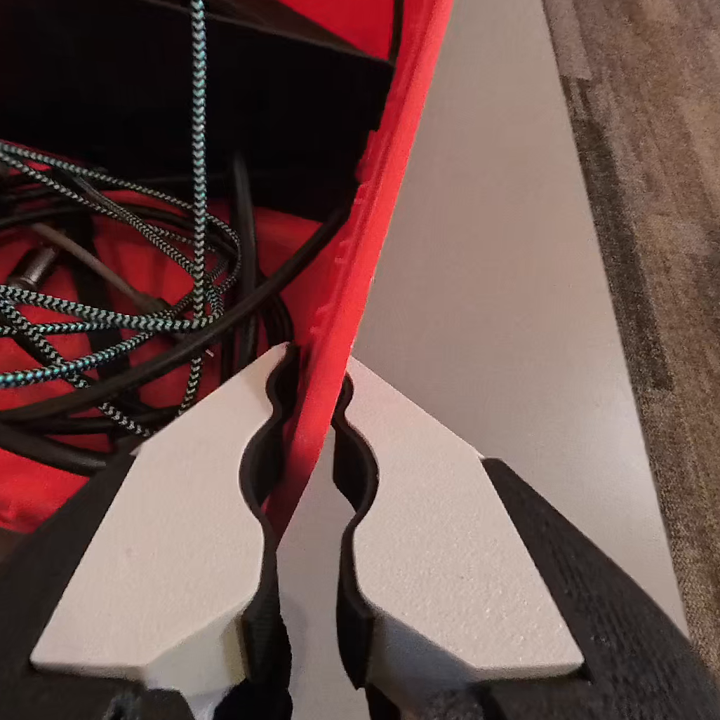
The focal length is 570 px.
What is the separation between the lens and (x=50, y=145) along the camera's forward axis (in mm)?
226

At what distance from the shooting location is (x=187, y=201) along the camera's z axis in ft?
0.76

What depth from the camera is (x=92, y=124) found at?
0.21 metres

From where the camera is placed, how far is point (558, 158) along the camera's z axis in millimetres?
325

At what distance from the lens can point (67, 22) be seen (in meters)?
0.18

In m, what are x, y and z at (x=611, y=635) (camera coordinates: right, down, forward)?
(0.030, 0.033, 0.068)

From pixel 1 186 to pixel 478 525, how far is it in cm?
21.1

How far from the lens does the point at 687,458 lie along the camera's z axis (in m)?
1.13

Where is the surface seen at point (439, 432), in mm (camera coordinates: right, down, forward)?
(14, 14, 103)

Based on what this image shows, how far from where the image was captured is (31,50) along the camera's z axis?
191mm

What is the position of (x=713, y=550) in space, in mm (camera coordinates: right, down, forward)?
(616, 342, 1037)

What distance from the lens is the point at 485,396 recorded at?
23.5 cm

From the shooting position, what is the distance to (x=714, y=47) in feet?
6.47
